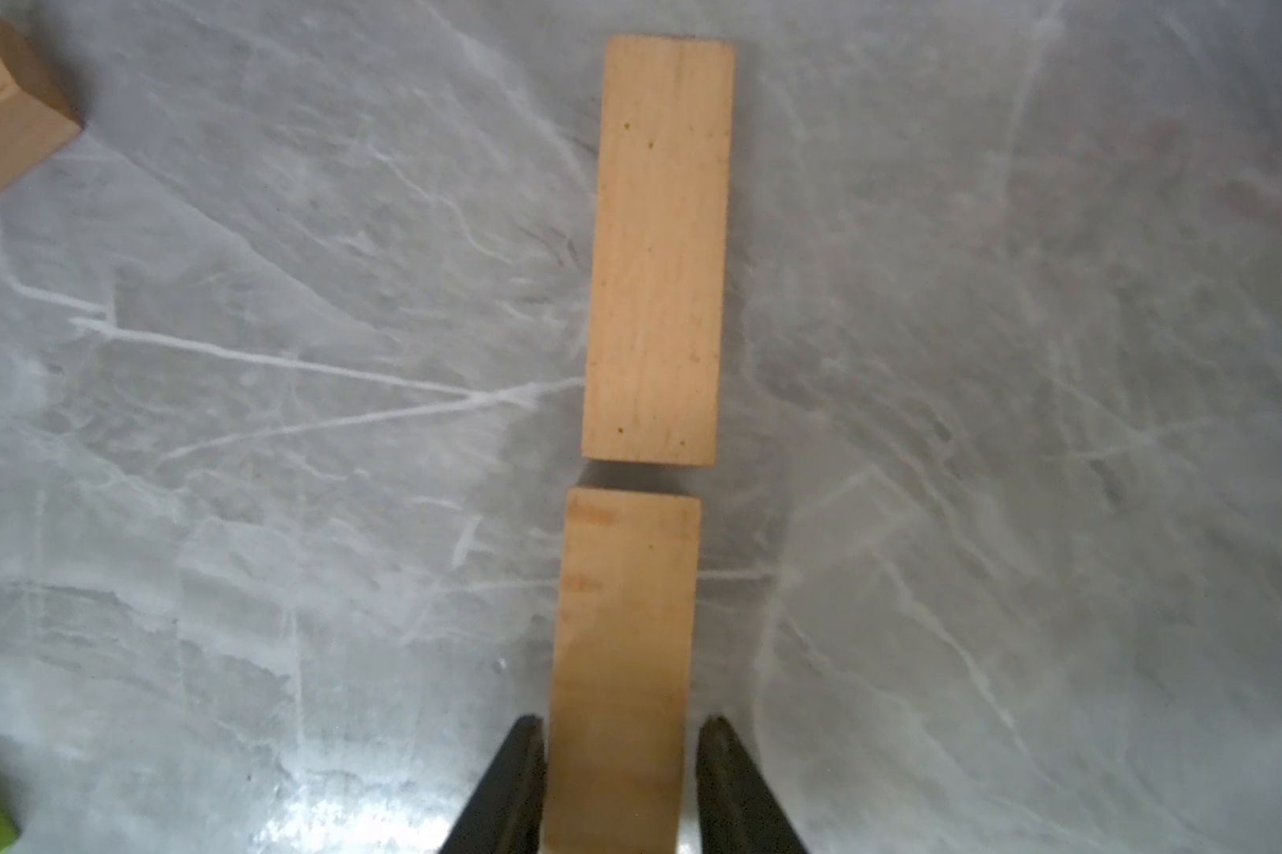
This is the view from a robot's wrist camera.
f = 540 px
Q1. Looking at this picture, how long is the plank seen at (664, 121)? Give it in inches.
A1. 2.9 inches

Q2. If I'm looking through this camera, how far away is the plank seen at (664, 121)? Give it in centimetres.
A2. 10.1 centimetres

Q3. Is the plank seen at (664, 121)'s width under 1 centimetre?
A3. No

